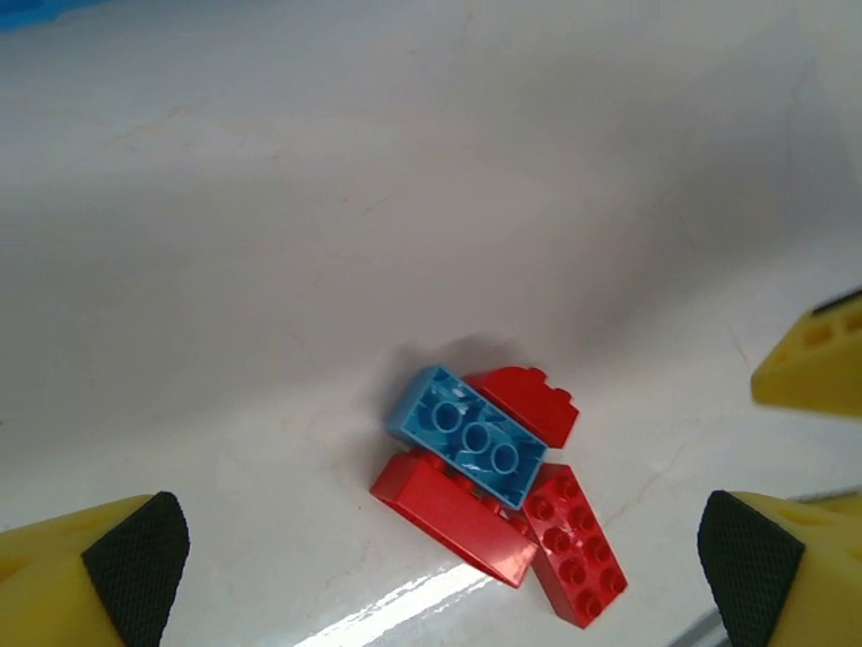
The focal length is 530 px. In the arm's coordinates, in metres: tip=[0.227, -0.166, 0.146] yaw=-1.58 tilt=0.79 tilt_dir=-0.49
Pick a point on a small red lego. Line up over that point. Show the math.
Small red lego: at (438, 502)
Where the gripper would land: (300, 481)
Gap right in the picture ≈ 0.046 m
Gap up in the picture ≈ -0.008 m
Picture right, in the arm's axes = (cos(yaw), sin(yaw)) = (cos(-1.58), sin(-1.58)) = (-0.009, -1.000)
Picture up, in the arm's axes = (-sin(yaw), cos(yaw)) = (1.000, -0.009)
Move = gap right * picture right + gap up * picture up = 0.046 * (-0.009, -1.000) + (-0.008) * (1.000, -0.009) = (-0.008, -0.046) m
New position = tip + move = (0.227, -0.166) + (-0.008, -0.046) = (0.219, -0.212) m
Distance to move = sqrt((-0.008)^2 + (-0.046)^2) = 0.047 m
Lined up before moving (within 0.02 m)? 0.047 >= 0.02, so no
